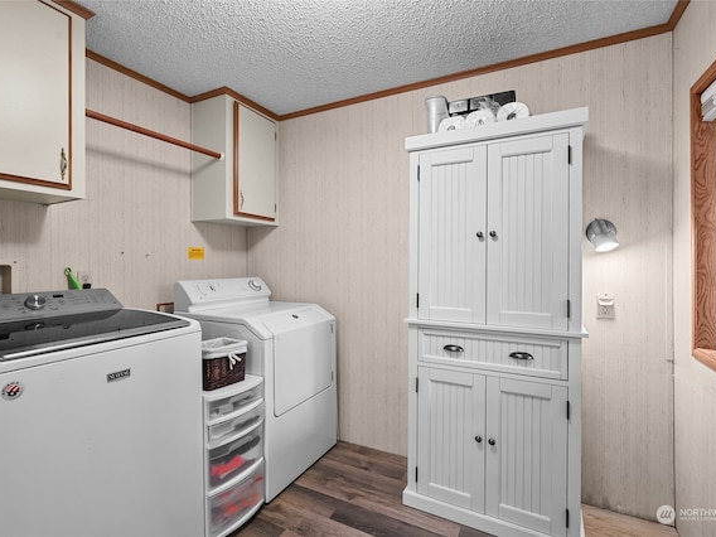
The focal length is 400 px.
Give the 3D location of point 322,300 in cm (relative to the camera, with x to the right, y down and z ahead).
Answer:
(-27, 24, 297)

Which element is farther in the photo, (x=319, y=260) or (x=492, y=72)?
(x=319, y=260)

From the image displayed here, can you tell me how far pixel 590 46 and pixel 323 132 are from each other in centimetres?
171

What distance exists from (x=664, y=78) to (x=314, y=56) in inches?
71.4

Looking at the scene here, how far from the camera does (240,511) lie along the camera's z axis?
199 cm

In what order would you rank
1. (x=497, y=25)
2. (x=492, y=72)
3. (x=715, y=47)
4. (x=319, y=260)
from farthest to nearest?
(x=319, y=260) > (x=492, y=72) > (x=497, y=25) > (x=715, y=47)

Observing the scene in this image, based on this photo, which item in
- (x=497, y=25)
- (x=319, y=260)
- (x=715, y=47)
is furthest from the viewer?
(x=319, y=260)

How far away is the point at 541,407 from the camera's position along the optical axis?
1.88 metres

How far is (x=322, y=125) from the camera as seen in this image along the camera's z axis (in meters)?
2.95

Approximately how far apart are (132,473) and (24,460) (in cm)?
38

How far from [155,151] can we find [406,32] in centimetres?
166

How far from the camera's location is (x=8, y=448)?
1137 millimetres

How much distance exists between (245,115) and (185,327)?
1.67m

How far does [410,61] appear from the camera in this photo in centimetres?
231

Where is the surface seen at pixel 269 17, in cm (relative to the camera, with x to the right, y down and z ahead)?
(-42, -119, 186)

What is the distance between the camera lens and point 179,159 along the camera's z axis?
2629 millimetres

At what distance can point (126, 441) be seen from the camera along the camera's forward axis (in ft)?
4.73

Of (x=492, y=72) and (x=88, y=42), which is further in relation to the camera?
(x=492, y=72)

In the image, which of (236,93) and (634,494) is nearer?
(634,494)

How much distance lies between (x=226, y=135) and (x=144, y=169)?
55 cm

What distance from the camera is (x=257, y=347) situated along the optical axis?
85.4 inches

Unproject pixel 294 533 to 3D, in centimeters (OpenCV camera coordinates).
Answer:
(-32, 131, 196)

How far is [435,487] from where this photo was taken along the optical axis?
6.90ft
